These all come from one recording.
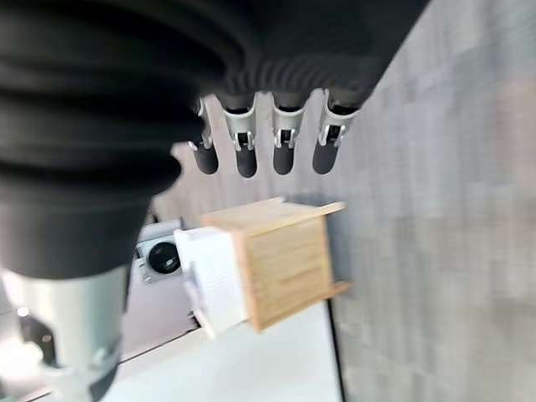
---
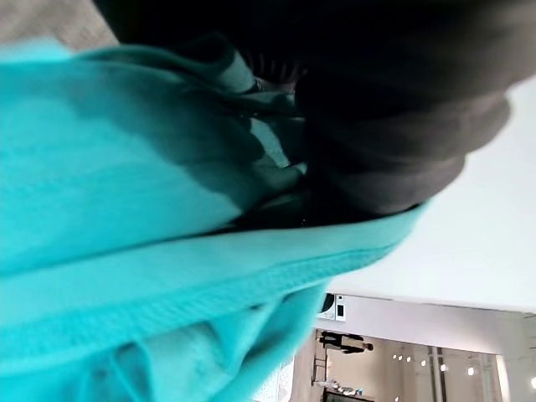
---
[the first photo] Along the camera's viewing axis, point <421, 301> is 77.1cm out.
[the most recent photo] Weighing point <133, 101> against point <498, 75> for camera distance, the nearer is point <498, 75>.
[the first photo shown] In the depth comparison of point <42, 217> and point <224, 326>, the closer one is point <42, 217>.
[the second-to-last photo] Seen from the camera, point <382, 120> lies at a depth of 77.0cm.
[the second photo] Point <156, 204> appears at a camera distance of 7.4cm.
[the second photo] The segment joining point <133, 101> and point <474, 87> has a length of 9.0cm.
